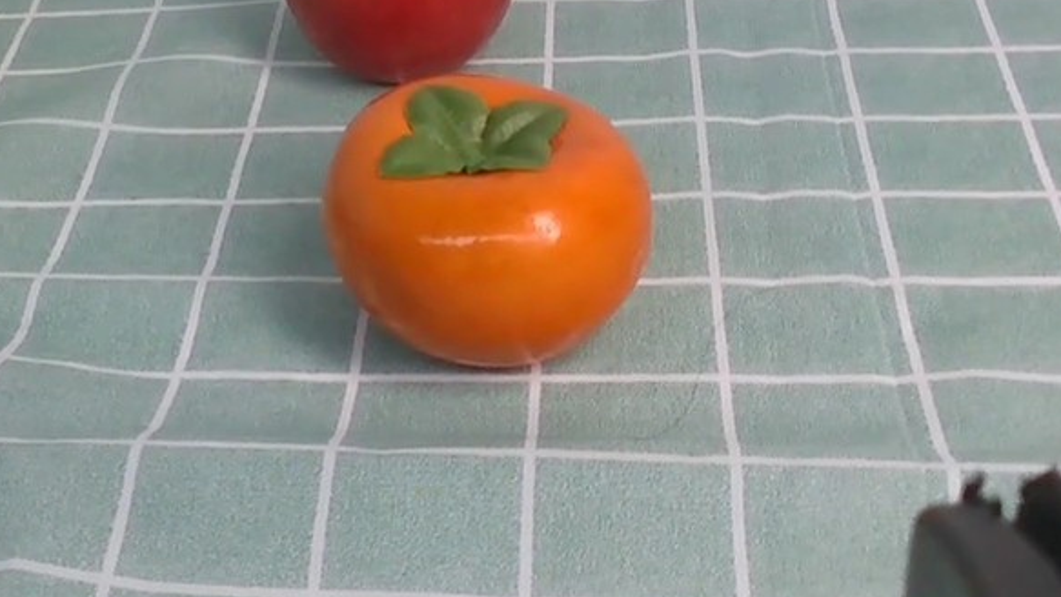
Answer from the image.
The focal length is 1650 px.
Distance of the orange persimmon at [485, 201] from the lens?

The camera is 39.9 cm from the orange persimmon at [485, 201].

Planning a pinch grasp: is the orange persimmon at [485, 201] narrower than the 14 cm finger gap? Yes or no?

Yes.

